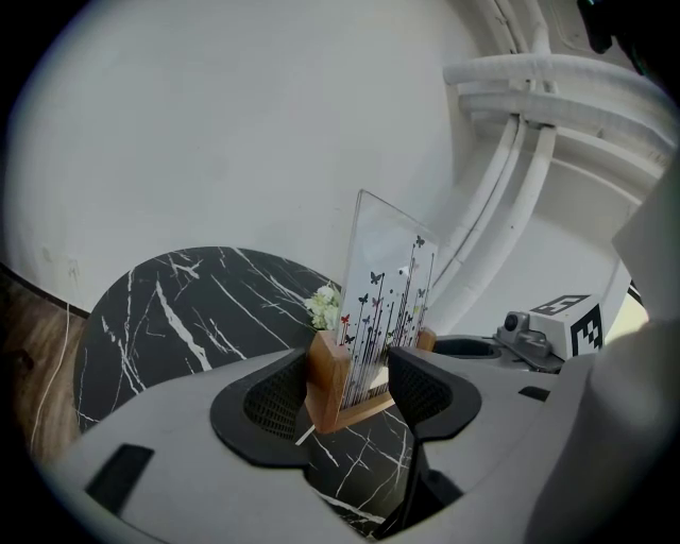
1. Checking: how far is the wooden end block at (327, 377) from my camera right now? A rough figure will do. Answer in a sentence.
The estimated depth of the wooden end block at (327, 377) from the camera is 7cm.
2. How far is the spot at (311, 146) from the wooden end block at (327, 377)? A rough figure will do. Answer in a sentence.
The direct distance between the spot at (311, 146) and the wooden end block at (327, 377) works out to 66cm.
3. Which is further off, the spot at (485, 347) or the spot at (311, 146)? Answer in a sentence.
Comparing the spot at (485, 347) with the spot at (311, 146), the object at greater depth is the spot at (311, 146).
4. i need the depth for the spot at (424, 261)
A rough figure will do. Answer in a sentence.
The estimated depth of the spot at (424, 261) from the camera is 10cm.
5. Is the spot at (443, 313) nearer to the point the photo was taken from than the spot at (220, 249)?
Nope
6. Could you tell me how far apart the spot at (424, 261) and the spot at (485, 347) really are? A rough figure will do. Answer in a sentence.
Measured in 3D, the distance from the spot at (424, 261) to the spot at (485, 347) is 13cm.
7. What distance separates the spot at (218, 225) from the camera? A rough figure will do. Answer in a sentence.
Judging by eye, the spot at (218, 225) is 48cm from the camera.
